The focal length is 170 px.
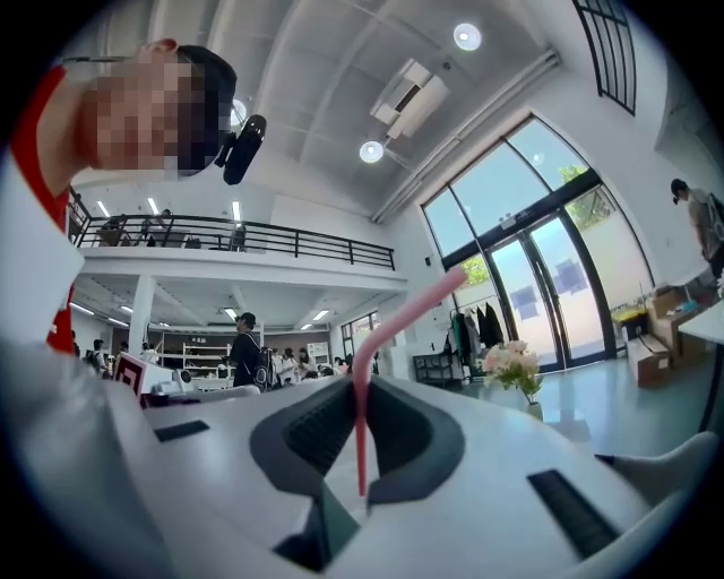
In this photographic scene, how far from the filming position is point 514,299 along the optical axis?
2.350 metres

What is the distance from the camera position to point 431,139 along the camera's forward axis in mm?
3227

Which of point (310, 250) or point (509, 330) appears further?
point (310, 250)

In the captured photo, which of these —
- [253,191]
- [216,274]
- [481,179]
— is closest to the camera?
[216,274]

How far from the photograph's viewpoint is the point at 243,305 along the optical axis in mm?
3592

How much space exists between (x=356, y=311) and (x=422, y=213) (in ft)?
12.253

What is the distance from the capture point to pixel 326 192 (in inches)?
163.40

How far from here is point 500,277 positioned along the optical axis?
2.564 meters

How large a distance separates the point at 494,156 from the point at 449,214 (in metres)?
1.629

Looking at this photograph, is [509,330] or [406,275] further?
[406,275]

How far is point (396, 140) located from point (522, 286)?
4188mm

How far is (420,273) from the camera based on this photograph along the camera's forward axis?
3823 mm

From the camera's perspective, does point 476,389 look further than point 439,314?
No

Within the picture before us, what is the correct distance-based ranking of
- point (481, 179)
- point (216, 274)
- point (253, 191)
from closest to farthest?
1. point (216, 274)
2. point (481, 179)
3. point (253, 191)

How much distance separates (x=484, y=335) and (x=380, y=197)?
472.7 centimetres

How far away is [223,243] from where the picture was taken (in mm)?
2560

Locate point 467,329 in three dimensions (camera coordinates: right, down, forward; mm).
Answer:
(1740, 679, 2576)

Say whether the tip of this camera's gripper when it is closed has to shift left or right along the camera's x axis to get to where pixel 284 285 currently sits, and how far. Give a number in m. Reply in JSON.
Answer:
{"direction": "left", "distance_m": 1.389}

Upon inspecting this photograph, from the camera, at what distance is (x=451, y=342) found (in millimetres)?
2817

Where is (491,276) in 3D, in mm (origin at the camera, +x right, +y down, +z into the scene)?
(2304, -233, 2670)

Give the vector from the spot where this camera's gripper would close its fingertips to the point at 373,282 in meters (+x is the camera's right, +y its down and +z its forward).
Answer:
(0.214, -0.208, 3.556)

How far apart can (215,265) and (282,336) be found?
4.372 m

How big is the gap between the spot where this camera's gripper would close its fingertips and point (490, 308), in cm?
311.1

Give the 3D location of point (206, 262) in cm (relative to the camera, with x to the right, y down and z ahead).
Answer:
(-253.5, -42.5, 214.8)

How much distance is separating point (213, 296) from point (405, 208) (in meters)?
5.297

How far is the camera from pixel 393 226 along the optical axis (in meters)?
4.695

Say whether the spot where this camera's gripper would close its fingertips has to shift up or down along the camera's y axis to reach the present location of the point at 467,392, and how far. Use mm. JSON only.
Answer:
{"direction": "down", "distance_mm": 1662}
